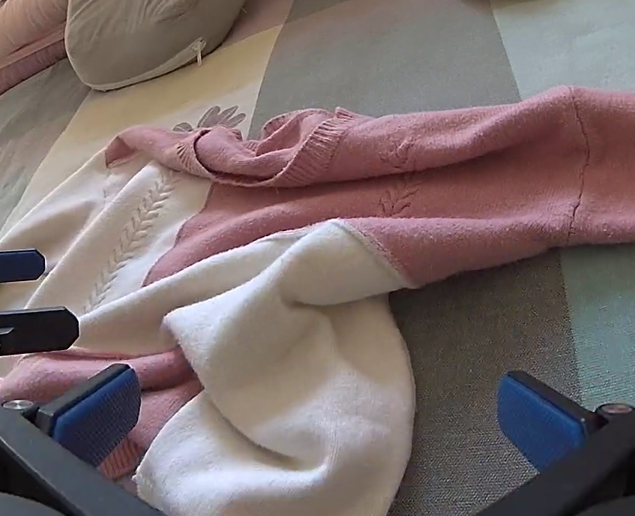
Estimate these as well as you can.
Query: between the point at (46, 491) and the point at (585, 160) which is further from camera
Answer in JSON.
Result: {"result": "point at (585, 160)"}
Query: What's the extra depth of the point at (208, 178) beyond the point at (521, 333)? Measure in centimeters. Answer in JSON.
Result: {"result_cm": 19.8}
Query: Is the point at (516, 421) or is the point at (363, 379) the farther one from the camera? Answer in JSON.
Result: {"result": "point at (363, 379)"}
Query: From the camera, how far is the point at (414, 97)? Measure in centimeters. Answer in JSON.
Result: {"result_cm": 43.6}
Query: I'd like to know the distance between the point at (363, 379) and the point at (208, 178). Measure in centimeters. Answer in JSON.
Result: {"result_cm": 26.9}
